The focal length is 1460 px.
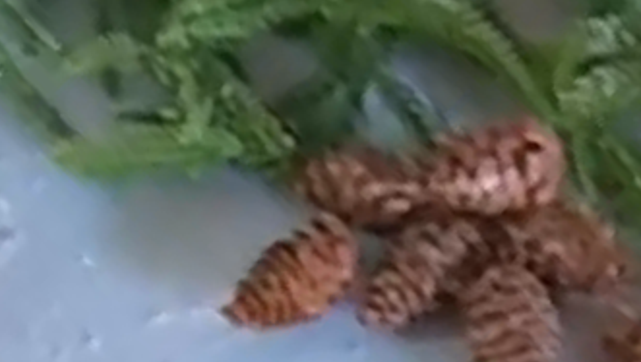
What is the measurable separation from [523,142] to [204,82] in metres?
0.086

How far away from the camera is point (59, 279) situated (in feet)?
1.201

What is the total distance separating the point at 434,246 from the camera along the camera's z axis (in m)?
0.354

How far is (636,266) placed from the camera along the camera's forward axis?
365mm

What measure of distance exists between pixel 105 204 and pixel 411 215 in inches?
3.15

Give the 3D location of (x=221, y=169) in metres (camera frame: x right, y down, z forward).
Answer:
(-0.026, -0.003, 0.381)

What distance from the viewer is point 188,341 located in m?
0.359

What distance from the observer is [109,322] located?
1.182ft

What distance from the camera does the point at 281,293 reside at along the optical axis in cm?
34.7

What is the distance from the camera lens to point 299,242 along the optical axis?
35.1 cm

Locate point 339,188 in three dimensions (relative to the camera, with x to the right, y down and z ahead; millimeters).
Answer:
(5, 2, 369)

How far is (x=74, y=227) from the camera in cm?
37.5

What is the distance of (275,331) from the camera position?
1.188ft

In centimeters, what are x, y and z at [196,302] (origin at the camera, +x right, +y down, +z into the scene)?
(-3.1, 3.1, 36.5)
